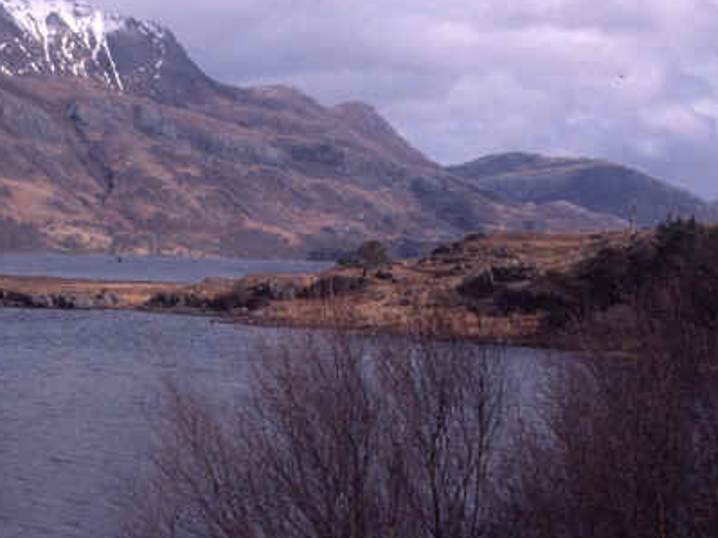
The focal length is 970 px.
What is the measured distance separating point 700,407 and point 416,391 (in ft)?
20.6

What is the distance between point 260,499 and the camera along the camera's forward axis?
15243 mm

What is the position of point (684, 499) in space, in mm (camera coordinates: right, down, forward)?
(5427, 3847, 16797)

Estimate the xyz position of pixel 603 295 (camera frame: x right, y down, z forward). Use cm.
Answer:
(1853, 203, 7545)

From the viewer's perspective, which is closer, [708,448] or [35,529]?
[708,448]

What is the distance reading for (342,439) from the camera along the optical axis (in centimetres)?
1488

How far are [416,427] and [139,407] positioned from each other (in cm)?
2781

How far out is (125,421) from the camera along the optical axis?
39223 mm

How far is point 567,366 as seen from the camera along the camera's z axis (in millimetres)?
21267

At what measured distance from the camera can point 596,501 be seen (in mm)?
16343

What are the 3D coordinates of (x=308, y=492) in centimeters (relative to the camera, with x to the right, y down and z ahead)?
(-76, 330, 1451)

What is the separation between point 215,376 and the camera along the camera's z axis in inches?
1964

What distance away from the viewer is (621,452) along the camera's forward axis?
1622 cm

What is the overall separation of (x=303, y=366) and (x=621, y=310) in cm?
1342

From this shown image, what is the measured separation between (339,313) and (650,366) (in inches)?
232

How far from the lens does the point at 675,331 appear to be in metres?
21.2

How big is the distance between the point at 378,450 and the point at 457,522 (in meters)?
1.68

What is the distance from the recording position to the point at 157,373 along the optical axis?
52304mm

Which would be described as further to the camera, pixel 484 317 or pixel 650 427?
pixel 484 317

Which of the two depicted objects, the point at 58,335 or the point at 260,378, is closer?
the point at 260,378

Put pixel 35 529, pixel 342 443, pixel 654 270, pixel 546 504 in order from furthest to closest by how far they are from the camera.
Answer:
1. pixel 654 270
2. pixel 35 529
3. pixel 546 504
4. pixel 342 443

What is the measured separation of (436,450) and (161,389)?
103 ft

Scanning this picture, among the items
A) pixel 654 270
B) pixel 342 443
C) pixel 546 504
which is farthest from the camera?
pixel 654 270
